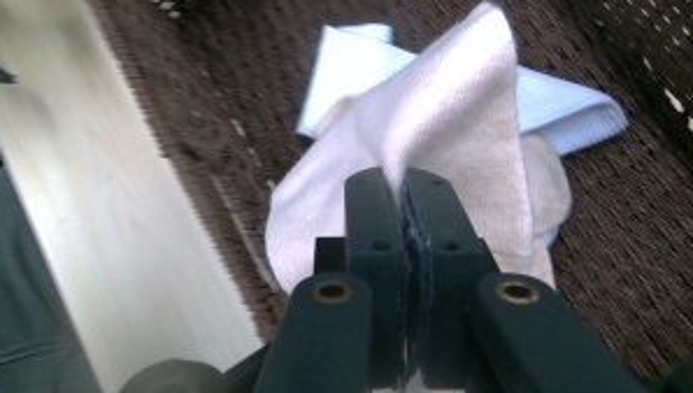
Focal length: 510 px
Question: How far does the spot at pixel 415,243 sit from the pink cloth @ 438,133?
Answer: 2.0 inches

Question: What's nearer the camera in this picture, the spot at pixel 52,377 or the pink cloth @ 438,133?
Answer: The pink cloth @ 438,133

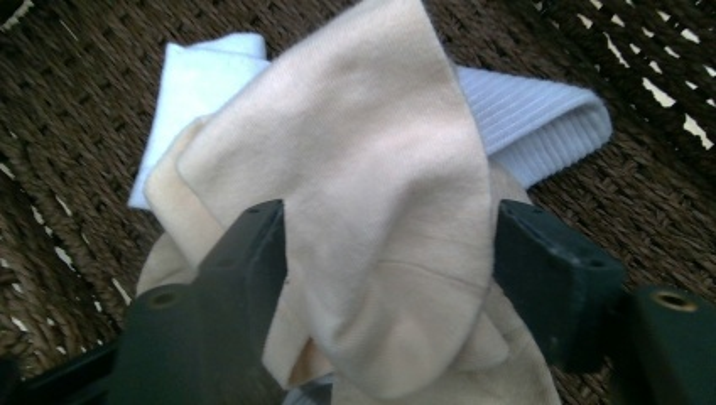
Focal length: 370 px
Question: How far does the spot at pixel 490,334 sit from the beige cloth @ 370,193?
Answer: 2.5 inches

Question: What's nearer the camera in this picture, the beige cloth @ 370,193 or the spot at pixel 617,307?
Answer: The spot at pixel 617,307

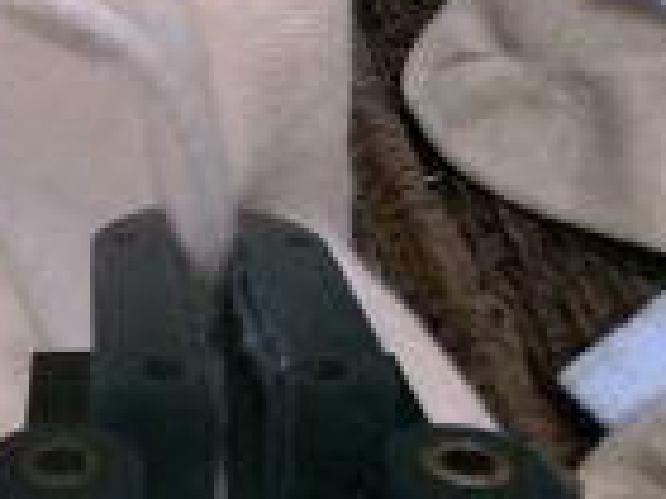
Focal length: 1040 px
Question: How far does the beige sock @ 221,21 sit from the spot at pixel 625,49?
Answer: 5.9 inches

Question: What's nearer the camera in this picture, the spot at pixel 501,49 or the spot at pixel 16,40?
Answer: The spot at pixel 16,40

